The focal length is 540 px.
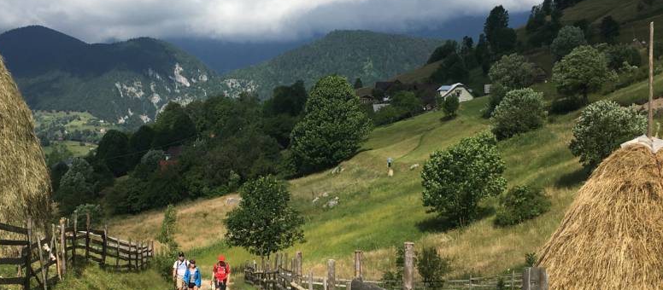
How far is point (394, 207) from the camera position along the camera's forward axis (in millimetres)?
52121

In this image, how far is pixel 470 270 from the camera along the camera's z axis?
3479 centimetres

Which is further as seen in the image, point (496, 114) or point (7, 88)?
point (496, 114)

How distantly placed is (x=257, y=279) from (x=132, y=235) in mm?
44937

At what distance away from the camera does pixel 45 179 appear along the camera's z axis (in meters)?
20.1

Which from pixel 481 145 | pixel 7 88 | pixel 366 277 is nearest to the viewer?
pixel 7 88

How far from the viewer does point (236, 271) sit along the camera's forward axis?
4430cm

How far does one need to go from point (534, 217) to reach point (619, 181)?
1187 inches

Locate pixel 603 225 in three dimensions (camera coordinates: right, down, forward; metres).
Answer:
(5.52, 1.65, 11.21)

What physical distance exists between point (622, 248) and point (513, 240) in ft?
92.3

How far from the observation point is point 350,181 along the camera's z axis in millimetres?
68212

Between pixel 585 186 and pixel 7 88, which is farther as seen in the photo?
pixel 7 88

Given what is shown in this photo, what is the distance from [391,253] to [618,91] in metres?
46.6

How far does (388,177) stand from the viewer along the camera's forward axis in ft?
210

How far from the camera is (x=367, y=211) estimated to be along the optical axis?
52942 mm

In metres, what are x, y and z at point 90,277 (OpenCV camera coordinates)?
(-7.75, 4.27, 17.03)

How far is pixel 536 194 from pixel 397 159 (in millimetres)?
30475

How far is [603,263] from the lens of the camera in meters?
10.8

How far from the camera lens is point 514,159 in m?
56.2

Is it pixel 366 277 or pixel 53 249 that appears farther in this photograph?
pixel 366 277

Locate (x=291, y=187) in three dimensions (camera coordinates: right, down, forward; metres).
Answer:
(-5.45, 5.80, 73.93)

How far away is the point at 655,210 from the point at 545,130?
54.6 m

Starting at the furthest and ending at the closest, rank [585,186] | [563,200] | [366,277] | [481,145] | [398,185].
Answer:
1. [398,185]
2. [481,145]
3. [563,200]
4. [366,277]
5. [585,186]
